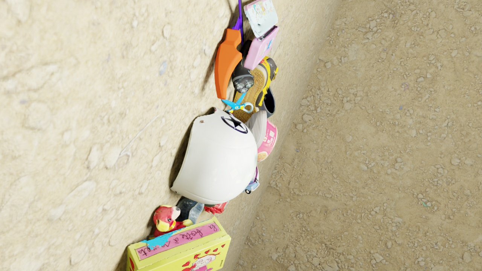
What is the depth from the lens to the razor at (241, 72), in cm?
88.4
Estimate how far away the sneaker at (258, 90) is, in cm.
102.9
